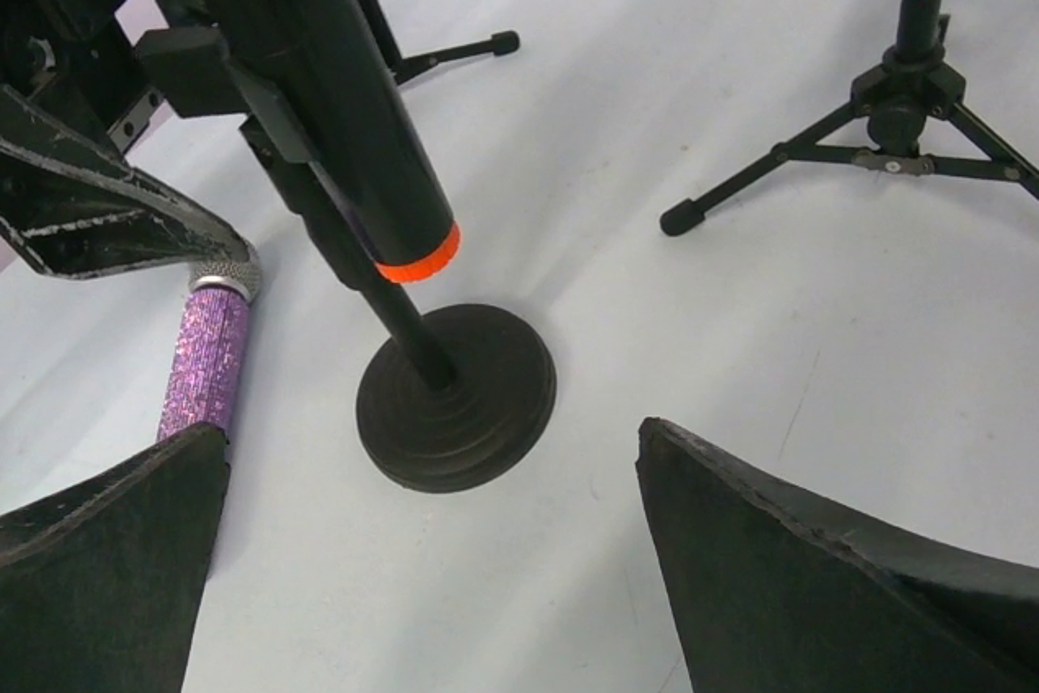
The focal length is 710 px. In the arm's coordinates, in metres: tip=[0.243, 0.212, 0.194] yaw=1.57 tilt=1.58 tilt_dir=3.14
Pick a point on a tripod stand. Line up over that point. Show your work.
Tripod stand: at (910, 90)
Where the gripper would land: (608, 667)
Gap right in the picture ≈ 0.179 m
Gap up in the picture ≈ 0.199 m
Picture right, in the arm's axes = (cos(yaw), sin(yaw)) = (cos(1.57), sin(1.57)) = (0.001, 1.000)
Picture up, in the arm's axes = (-sin(yaw), cos(yaw)) = (-1.000, 0.001)
Move = gap right * picture right + gap up * picture up = 0.179 * (0.001, 1.000) + 0.199 * (-1.000, 0.001) = (-0.199, 0.179) m
Target = tip + move = (0.243, 0.212) + (-0.199, 0.179) = (0.044, 0.391) m
Distance to move = sqrt((-0.199)^2 + 0.179^2) = 0.268 m
Already lined up (within 0.02 m)? 0.268 >= 0.02, so no
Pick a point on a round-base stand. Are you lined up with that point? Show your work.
Round-base stand: at (445, 440)
Where the gripper would land: (608, 667)
Gap right in the picture ≈ -0.061 m
Gap up in the picture ≈ 0.110 m
Picture right, in the arm's axes = (cos(yaw), sin(yaw)) = (cos(1.57), sin(1.57)) = (0.001, 1.000)
Picture up, in the arm's axes = (-sin(yaw), cos(yaw)) = (-1.000, 0.001)
Move = gap right * picture right + gap up * picture up = -0.061 * (0.001, 1.000) + 0.110 * (-1.000, 0.001) = (-0.110, -0.061) m
Target = tip + move = (0.243, 0.212) + (-0.110, -0.061) = (0.133, 0.151) m
Distance to move = sqrt((-0.110)^2 + (-0.061)^2) = 0.126 m
Lined up (within 0.02 m)? 0.126 >= 0.02, so no
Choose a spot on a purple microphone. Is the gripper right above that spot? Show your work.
Purple microphone: at (209, 352)
Where the gripper would land: (608, 667)
Gap right in the picture ≈ -0.201 m
Gap up in the picture ≈ 0.191 m
Picture right, in the arm's axes = (cos(yaw), sin(yaw)) = (cos(1.57), sin(1.57)) = (0.001, 1.000)
Picture up, in the arm's axes = (-sin(yaw), cos(yaw)) = (-1.000, 0.001)
Move = gap right * picture right + gap up * picture up = -0.201 * (0.001, 1.000) + 0.191 * (-1.000, 0.001) = (-0.191, -0.201) m
Target = tip + move = (0.243, 0.212) + (-0.191, -0.201) = (0.052, 0.011) m
Distance to move = sqrt((-0.191)^2 + (-0.201)^2) = 0.277 m
Lined up (within 0.02 m)? 0.277 >= 0.02, so no
